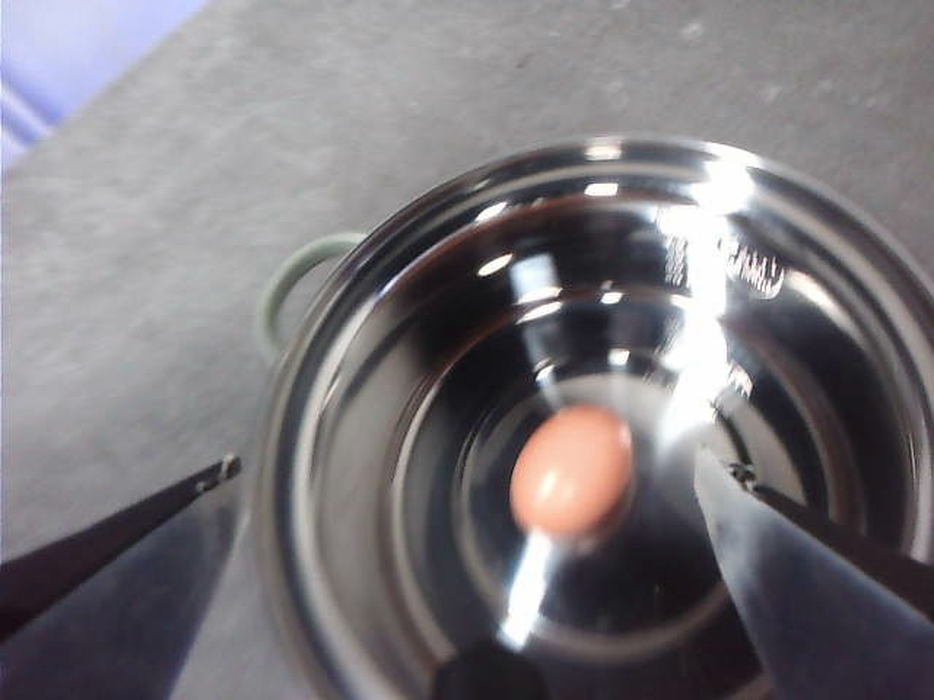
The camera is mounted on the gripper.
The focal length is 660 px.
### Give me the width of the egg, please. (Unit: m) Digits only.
0.047

